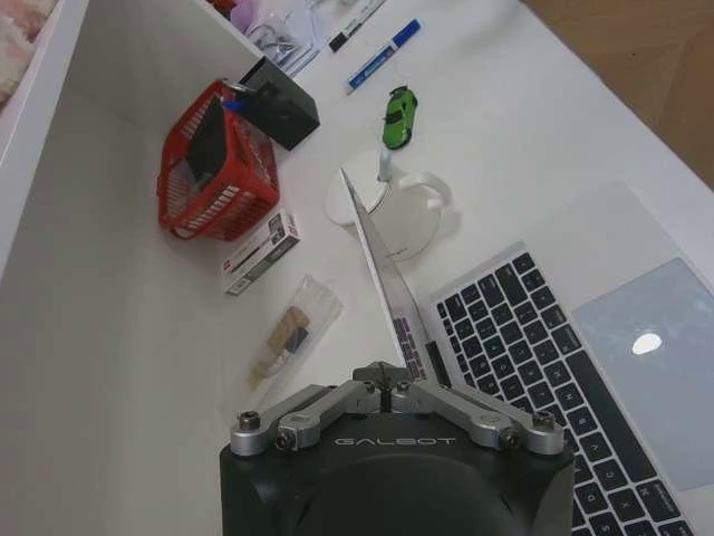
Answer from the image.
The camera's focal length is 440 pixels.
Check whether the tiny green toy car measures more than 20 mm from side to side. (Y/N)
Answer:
Y
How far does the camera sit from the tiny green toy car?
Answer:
556 mm
